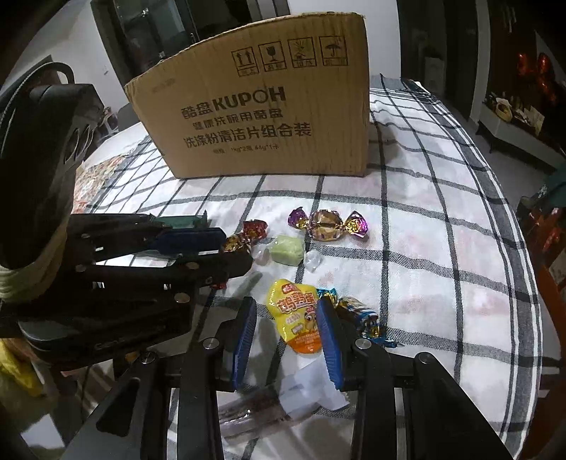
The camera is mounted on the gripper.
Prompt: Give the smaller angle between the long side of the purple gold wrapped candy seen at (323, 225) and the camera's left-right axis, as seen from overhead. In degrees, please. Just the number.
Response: 12

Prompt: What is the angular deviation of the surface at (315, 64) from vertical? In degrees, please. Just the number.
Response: 1

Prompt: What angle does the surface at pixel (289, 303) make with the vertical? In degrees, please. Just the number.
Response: 84

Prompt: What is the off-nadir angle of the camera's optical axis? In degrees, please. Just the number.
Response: 39

